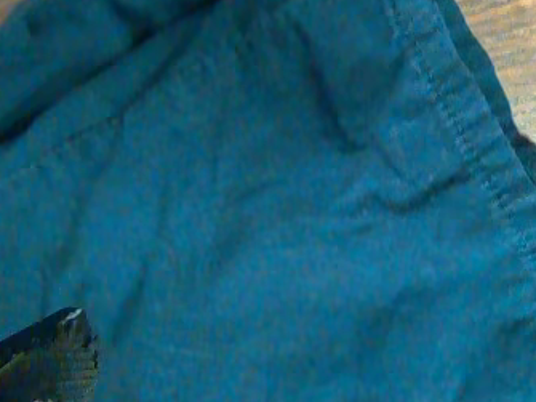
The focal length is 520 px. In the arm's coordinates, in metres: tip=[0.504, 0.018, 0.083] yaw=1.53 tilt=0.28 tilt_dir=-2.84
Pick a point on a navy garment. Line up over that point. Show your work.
Navy garment: pixel (218, 159)
Going straight down, the gripper lands at: (355, 217)
Gap right in the picture ≈ -0.045 m
Gap up in the picture ≈ 0.017 m
Picture right, in the arm's axes = (cos(yaw), sin(yaw)) = (cos(1.53), sin(1.53)) = (0.041, 0.999)
Picture up, in the arm's axes = (-sin(yaw), cos(yaw)) = (-0.999, 0.041)
Move = gap right · picture right + gap up · picture up = -0.045 · (0.041, 0.999) + 0.017 · (-0.999, 0.041) = (-0.019, -0.044) m
New position = tip + move = (0.504, 0.018) + (-0.019, -0.044) = (0.485, -0.026) m
Distance to move = √((-0.019)² + (-0.044)²) = 0.048 m
Already lined up (within 0.02 m)? 0.048 ≥ 0.02, so no
